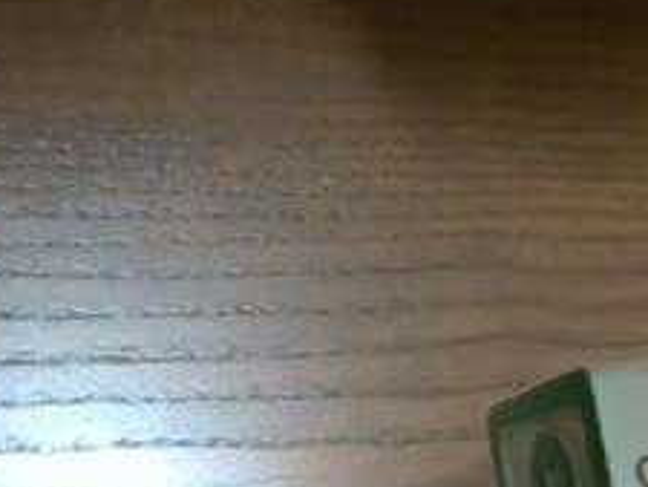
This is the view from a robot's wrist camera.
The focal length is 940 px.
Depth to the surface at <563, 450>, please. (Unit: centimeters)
9.8 centimeters

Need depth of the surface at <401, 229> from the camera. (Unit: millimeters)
183 millimeters

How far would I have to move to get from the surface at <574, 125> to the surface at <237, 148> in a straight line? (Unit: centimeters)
6.7 centimeters

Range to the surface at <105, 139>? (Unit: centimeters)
16.6 centimeters

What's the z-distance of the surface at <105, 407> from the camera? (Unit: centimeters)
17.8 centimeters

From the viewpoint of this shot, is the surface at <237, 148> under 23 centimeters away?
Yes

